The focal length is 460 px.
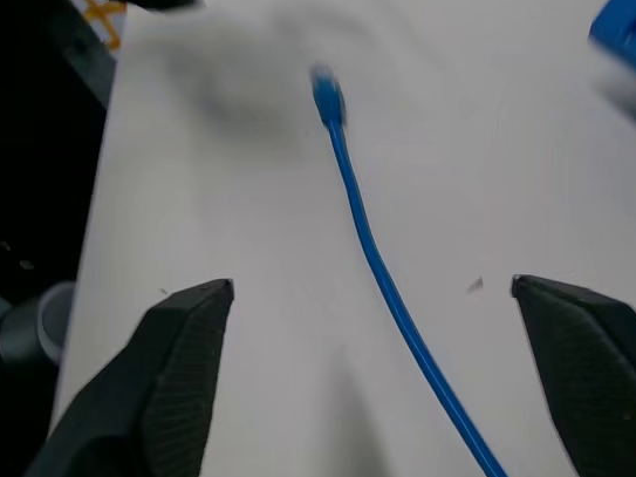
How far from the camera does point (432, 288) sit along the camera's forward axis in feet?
0.524

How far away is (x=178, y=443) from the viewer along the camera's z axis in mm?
68

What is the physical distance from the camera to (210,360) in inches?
3.31

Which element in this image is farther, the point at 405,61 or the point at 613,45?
the point at 405,61

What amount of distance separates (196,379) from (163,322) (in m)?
0.011

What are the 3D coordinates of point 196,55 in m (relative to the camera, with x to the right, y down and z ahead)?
(-0.078, -0.118, 0.302)

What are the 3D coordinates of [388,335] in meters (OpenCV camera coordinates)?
(0.024, 0.033, 0.155)

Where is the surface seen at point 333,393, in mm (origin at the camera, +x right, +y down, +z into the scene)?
(5, 50, 149)

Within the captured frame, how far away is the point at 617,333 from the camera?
2.72 inches

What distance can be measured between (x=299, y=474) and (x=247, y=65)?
0.744 ft

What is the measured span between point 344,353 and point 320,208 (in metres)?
0.066

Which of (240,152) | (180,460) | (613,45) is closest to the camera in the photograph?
(180,460)

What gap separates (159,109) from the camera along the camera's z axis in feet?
0.908

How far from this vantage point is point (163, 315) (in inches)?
3.09

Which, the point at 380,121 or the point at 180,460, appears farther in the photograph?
the point at 380,121

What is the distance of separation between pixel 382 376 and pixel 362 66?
167 mm

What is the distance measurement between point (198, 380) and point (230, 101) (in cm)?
21.2

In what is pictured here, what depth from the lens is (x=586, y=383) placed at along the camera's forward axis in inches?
2.87

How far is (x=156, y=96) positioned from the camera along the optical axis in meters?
0.287

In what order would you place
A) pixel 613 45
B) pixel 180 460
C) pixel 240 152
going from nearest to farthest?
pixel 180 460
pixel 613 45
pixel 240 152

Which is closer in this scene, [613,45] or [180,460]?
[180,460]

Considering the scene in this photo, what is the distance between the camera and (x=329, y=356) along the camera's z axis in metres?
0.156

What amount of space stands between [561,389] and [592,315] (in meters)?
0.016
